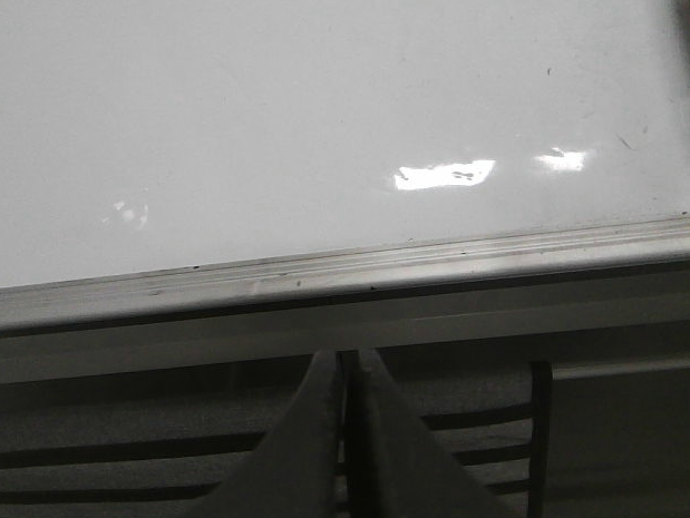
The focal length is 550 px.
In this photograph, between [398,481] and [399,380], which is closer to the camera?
[398,481]

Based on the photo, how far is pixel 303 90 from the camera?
0.828 feet

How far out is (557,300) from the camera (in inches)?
10.23

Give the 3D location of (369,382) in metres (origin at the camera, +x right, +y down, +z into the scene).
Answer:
(0.004, 0.022, 0.098)

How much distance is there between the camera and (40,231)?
10.52 inches

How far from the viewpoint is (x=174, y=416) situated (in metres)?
0.353

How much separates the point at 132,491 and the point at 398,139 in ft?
1.014

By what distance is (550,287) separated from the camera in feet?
0.831

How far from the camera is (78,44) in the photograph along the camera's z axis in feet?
0.850

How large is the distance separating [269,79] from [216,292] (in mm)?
102

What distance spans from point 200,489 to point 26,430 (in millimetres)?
118

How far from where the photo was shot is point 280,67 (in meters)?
0.253

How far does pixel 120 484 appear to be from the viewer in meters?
0.386

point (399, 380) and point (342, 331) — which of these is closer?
point (342, 331)

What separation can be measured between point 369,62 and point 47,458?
327 mm

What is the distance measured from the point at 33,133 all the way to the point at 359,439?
0.246 metres

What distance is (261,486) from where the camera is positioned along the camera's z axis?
6.8 centimetres

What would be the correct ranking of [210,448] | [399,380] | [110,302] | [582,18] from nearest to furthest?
[582,18] < [110,302] < [399,380] < [210,448]

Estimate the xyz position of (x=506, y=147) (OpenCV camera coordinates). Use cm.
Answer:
(7.3, -5.0, 24.7)

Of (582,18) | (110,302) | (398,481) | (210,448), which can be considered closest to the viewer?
(398,481)

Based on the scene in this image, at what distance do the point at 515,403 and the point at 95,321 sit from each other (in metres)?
0.246

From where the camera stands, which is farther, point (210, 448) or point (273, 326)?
point (210, 448)

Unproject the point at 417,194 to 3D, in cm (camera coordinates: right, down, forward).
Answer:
(3.3, -3.0, 25.2)
